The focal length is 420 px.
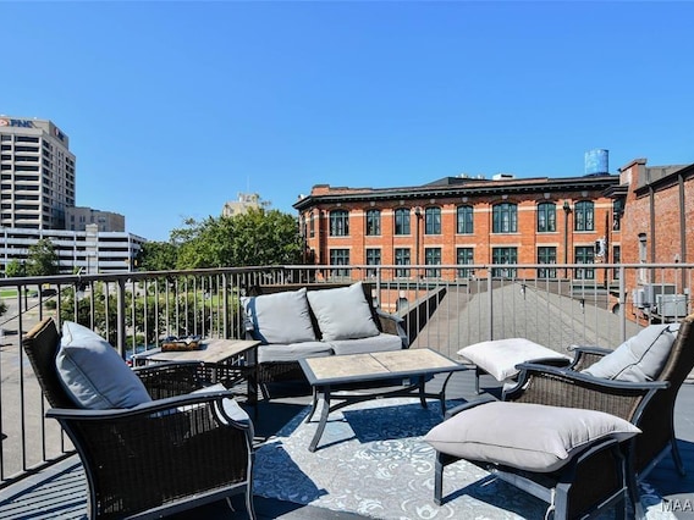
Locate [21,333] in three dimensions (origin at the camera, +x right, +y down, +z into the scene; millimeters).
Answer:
(-1541, 350, 2010)

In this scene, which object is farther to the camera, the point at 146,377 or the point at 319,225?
the point at 319,225

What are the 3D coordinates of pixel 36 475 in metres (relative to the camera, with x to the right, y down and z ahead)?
(-1.69, 1.17, 2.31)

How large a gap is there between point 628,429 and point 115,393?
6.71 ft

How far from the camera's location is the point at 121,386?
1.74 m

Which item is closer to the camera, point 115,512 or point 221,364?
point 115,512

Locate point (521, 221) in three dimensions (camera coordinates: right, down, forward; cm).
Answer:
(1189, -263, 2888)

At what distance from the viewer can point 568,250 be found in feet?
92.6

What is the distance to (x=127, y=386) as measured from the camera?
1765 millimetres

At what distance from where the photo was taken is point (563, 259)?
91.6 feet

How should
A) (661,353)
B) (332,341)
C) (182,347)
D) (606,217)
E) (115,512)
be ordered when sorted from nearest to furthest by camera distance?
(115,512)
(661,353)
(182,347)
(332,341)
(606,217)

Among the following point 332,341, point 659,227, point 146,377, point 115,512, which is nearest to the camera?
point 115,512

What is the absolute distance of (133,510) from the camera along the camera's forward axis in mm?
1635

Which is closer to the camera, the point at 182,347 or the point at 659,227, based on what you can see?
the point at 182,347

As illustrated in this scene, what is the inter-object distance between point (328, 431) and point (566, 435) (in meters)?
1.77

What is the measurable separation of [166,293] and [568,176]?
3001 centimetres

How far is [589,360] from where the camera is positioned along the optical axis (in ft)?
8.59

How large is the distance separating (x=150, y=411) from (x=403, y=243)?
29.7m

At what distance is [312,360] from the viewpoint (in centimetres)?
299

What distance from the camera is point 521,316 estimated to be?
387 inches

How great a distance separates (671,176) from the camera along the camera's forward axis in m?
13.4

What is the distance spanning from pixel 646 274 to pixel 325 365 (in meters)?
16.0

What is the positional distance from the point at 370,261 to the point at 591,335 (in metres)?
24.6
